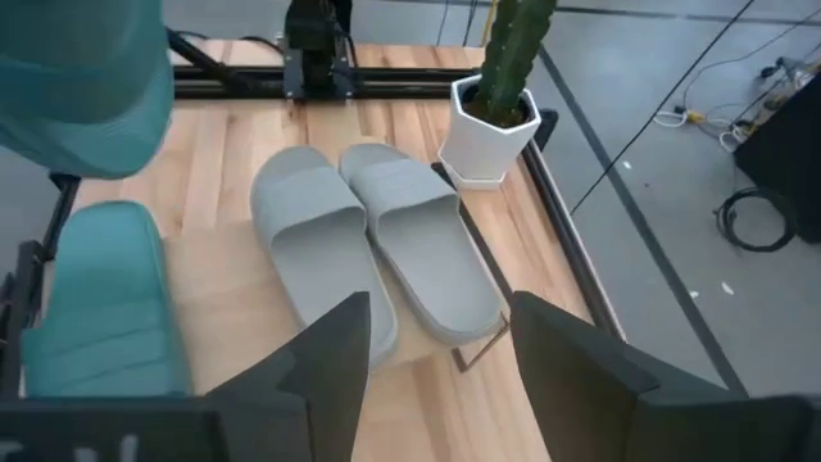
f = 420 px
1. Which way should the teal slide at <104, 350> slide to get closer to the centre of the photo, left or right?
right
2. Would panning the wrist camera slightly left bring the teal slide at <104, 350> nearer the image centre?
yes
